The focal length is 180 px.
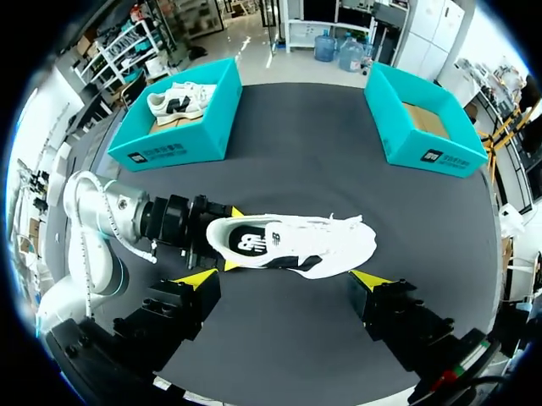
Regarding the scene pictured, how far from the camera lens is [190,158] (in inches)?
15.56

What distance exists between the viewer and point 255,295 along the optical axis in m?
0.319

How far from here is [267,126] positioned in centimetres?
43.6

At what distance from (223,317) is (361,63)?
8.729 ft

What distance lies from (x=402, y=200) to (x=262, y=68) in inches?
91.56

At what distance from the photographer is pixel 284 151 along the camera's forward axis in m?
0.408

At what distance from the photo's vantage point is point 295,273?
1.079 ft

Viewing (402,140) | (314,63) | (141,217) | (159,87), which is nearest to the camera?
(141,217)

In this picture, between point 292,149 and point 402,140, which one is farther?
point 292,149

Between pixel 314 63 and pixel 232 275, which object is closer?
pixel 232 275

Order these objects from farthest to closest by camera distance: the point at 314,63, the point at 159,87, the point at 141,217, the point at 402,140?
the point at 314,63, the point at 159,87, the point at 402,140, the point at 141,217

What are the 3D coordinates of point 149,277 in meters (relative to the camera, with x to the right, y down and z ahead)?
(-0.346, 0.179, 0.333)

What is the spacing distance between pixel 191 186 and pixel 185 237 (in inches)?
7.18

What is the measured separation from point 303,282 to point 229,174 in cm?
28.8

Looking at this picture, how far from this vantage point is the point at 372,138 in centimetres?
41.3

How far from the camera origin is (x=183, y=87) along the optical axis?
39.0 centimetres

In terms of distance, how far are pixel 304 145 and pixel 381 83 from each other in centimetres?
29.1

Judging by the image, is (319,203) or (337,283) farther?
(319,203)

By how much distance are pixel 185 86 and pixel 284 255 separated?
557 mm

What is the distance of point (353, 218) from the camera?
28.0 centimetres

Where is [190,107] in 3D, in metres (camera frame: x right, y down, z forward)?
(-0.287, -0.308, 0.428)

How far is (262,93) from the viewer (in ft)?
1.590

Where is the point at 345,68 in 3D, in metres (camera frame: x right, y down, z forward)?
(0.783, -1.788, 1.646)
